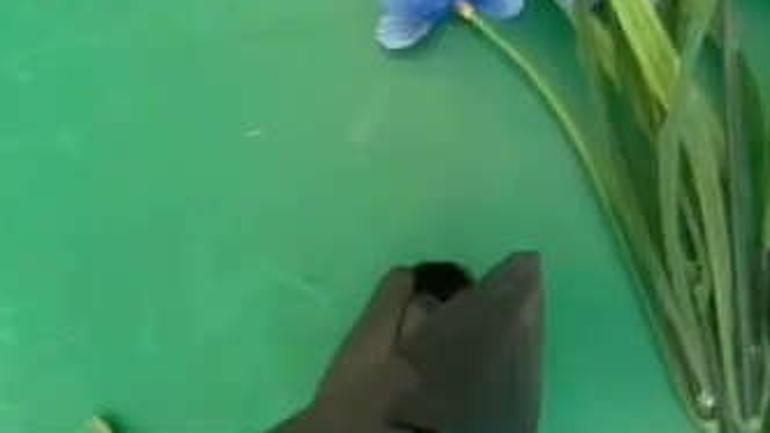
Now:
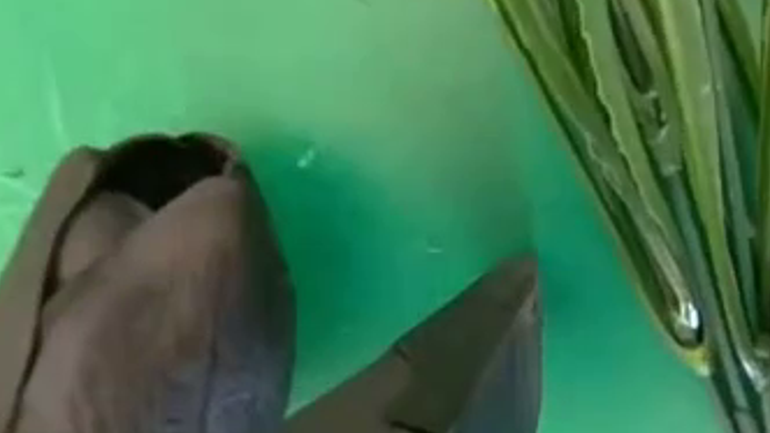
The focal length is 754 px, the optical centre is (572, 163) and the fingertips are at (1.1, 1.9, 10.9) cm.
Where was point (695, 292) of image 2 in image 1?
[712, 384]
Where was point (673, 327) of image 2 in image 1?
[696, 406]
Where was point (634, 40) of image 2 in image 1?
[687, 232]
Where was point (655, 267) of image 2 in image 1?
[688, 366]
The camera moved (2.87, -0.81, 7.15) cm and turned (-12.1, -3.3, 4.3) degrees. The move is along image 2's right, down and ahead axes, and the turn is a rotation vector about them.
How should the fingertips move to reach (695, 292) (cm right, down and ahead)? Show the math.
Match in image 1: (712, 384)
Lens distortion: small
Without the rotation = (712, 384) rotated by (12.1, 3.3, -4.3) degrees = (762, 208)
Shift in y = 208 − 292 = -84 px
Pixels from centre = 208 − 163 = 45 px
Depth = (focal length × move down − pixels from centre × move ahead) / shift = (754 × (-0.81) − 45 × 7.15) / (-84) = (-610.74 − 321.75) / (-84) = -932.49 / (-84) = 11.1 cm
Right of the camera = (x − centre x) × depth / focal length = (695 − 572) × 11.1 / 754 = 1.8 cm
Down from the camera = (y − centre y) × depth / focal length = (292 − 163) × 11.1 / 754 = 1.9 cm
From the fingertips = (right, down, depth) − fingertips = (1.8, 1.9, 11.1) − (1.1, 1.9, 10.9) = (0.7, 0.0, 0.2) cm
Would closing now pinch that exact spot? yes
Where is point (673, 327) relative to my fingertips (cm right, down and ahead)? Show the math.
Match in image 1: (696, 406)
Lens distortion: small
Without the rotation = (696, 406) rotated by (12.1, 3.3, -4.3) degrees = (746, 230)
Shift in y = 230 − 327 = -97 px
Pixels from centre = 230 − 163 = 67 px
Depth = (focal length × move down − pixels from centre × move ahead) / shift = (754 × (-0.81) − 67 × 7.15) / (-97) = (-610.74 − 479.05) / (-97) = -1089.79 / (-97) = 11.2 cm
Right of the camera = (x − centre x) × depth / focal length = (673 − 572) × 11.2 / 754 = 1.5 cm
Down from the camera = (y − centre y) × depth / focal length = (327 − 163) × 11.2 / 754 = 2.4 cm
From the fingertips = (right, down, depth) − fingertips = (1.5, 2.4, 11.2) − (1.1, 1.9, 10.9) = (0.4, 0.5, 0.3) cm
Would closing now pinch that exact spot? yes
